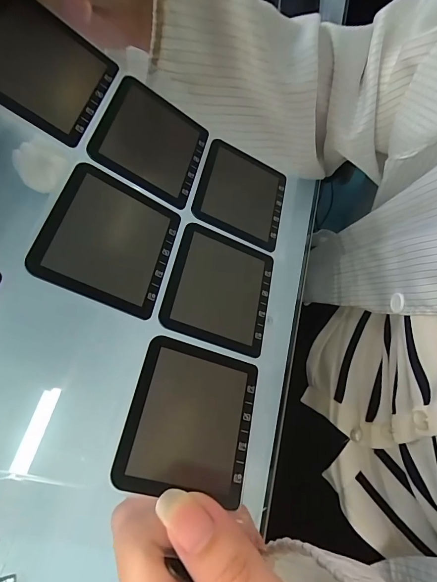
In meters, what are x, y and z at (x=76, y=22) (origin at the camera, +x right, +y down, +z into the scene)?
(-0.067, -0.127, 0.159)

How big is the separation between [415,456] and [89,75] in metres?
0.351

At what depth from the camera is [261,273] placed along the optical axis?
6.76 inches

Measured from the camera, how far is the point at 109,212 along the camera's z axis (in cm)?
15.1

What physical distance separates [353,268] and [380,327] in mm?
66

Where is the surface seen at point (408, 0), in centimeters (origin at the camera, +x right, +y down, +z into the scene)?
(14.7, -22.5, 26.0)

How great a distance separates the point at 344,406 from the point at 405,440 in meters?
0.062

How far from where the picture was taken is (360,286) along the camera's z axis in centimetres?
33.9

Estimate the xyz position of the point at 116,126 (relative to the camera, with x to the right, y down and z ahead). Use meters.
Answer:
(-0.057, -0.092, 0.188)

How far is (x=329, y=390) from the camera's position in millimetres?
349

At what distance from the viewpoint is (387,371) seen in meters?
0.318

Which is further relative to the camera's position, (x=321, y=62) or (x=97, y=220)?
(x=321, y=62)

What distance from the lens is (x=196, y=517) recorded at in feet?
0.368

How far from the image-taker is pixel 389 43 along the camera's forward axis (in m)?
0.261

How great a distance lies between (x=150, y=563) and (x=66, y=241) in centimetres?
12.5

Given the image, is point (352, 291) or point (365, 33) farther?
point (352, 291)

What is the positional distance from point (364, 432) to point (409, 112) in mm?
270

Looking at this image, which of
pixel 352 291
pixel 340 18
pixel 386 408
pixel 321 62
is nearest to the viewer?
pixel 321 62

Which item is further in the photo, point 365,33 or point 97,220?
point 365,33

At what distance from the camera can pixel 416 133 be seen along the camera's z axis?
248 mm

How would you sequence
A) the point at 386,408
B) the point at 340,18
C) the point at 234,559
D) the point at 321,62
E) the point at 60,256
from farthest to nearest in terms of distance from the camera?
the point at 340,18
the point at 386,408
the point at 321,62
the point at 60,256
the point at 234,559

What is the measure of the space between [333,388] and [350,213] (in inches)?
27.61

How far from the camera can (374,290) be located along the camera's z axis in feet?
1.053
